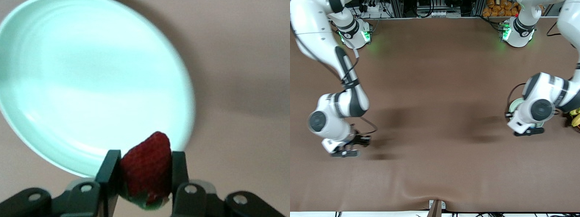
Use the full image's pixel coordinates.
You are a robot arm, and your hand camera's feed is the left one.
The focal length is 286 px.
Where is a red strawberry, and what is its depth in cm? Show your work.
Position in the image: (147, 165)
Edge pixels: (145, 139), (145, 197)
Apparent size = 197 − 139 = 58 px
True size ≈ 2.8 cm
Distance = focal length × true size / apparent size = 286 × 2.8 / 58 = 13.8 cm
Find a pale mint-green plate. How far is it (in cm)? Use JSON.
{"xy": [72, 75], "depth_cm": 28.1}
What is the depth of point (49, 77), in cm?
28.8
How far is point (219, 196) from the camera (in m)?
0.310
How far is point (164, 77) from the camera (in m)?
0.258
